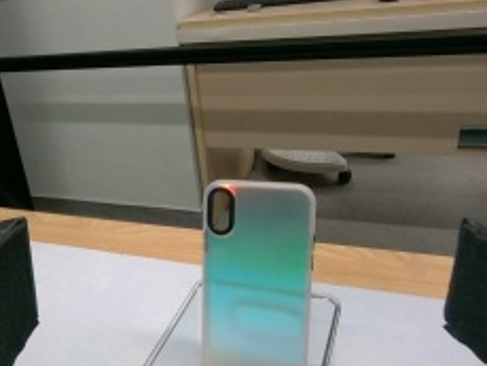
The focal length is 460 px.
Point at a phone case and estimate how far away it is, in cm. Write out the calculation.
Position in the image: (259, 231)
Endpoints: (204, 289), (308, 289)
Size in pixels = 308 − 204 = 104 px
Actual size ≈ 7.1 cm
Depth = focal length × actual size / size in pixels = 460 × 7.1 / 104 = 31.4 cm
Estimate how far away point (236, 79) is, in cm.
145.6
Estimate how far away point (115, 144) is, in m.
1.712
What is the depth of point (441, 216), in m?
1.643
